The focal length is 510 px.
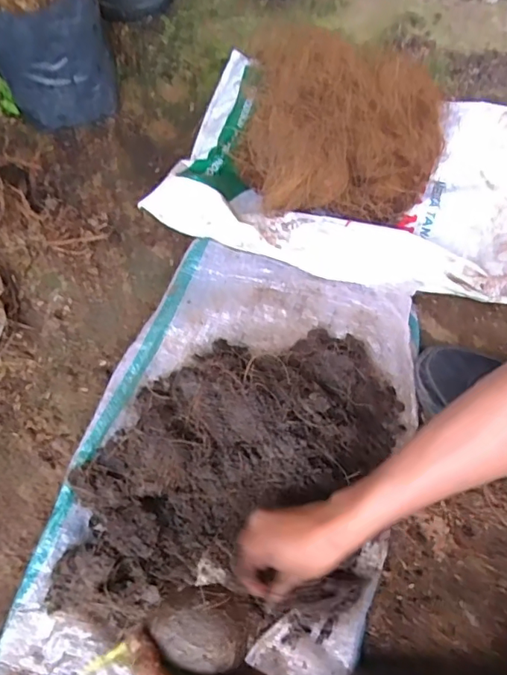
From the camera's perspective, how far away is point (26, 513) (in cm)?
54.1

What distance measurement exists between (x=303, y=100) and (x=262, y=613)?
535 millimetres

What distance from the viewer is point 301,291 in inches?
24.82

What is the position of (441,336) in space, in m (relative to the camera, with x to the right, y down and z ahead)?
(0.229, -0.001, 0.610)

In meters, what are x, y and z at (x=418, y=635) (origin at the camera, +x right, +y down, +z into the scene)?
(0.164, 0.295, 0.477)

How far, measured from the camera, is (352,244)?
0.62 meters

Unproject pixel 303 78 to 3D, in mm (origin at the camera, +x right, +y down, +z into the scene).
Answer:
(56, -278, 574)

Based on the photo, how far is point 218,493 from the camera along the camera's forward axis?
19.68 inches

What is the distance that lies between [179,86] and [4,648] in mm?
747

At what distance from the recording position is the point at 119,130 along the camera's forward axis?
0.75 m

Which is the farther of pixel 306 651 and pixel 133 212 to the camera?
pixel 133 212

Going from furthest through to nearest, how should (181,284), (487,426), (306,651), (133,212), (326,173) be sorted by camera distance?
(133,212) > (181,284) > (326,173) > (306,651) > (487,426)

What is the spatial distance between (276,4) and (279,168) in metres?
0.44

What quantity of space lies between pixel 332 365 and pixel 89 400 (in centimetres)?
27.6

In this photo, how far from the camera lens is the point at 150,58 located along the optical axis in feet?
2.70

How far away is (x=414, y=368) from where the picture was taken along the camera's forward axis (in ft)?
1.87

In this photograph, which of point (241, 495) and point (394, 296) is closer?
point (241, 495)

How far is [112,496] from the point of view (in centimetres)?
52.0

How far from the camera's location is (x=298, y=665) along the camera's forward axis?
467 mm

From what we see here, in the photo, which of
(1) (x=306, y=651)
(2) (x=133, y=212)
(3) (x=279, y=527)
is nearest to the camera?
(3) (x=279, y=527)

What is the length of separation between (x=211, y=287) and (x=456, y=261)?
28.9 centimetres

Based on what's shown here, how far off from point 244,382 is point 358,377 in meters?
0.13
